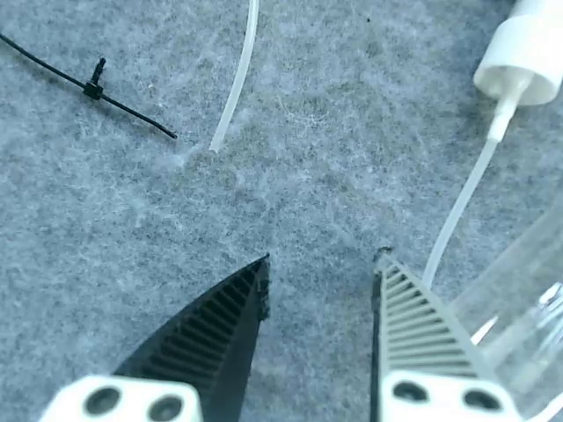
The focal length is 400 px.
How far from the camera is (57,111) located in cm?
14.5

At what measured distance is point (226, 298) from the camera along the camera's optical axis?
0.353 feet

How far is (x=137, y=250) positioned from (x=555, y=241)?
0.453 feet

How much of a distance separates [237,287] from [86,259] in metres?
0.06

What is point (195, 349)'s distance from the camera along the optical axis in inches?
3.61

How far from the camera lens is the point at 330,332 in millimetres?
132

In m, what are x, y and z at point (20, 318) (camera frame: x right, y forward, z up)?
(-0.094, 0.143, -0.039)

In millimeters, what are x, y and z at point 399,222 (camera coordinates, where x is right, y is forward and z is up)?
(39, 131, -4)

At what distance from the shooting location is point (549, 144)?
128 mm

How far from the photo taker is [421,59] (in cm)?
13.2

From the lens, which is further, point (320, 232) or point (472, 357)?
point (320, 232)

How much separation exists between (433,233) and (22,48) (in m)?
0.16

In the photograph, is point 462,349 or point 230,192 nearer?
point 462,349

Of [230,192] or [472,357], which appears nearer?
[472,357]

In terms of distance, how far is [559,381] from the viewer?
0.12m

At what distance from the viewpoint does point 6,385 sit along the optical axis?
143 millimetres

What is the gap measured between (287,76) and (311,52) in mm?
12

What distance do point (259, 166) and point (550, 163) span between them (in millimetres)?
94

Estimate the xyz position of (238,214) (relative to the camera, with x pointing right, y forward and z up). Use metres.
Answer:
(-0.015, 0.136, -0.002)

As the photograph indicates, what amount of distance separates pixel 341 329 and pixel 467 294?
0.137 ft

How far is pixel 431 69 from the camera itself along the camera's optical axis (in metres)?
0.13
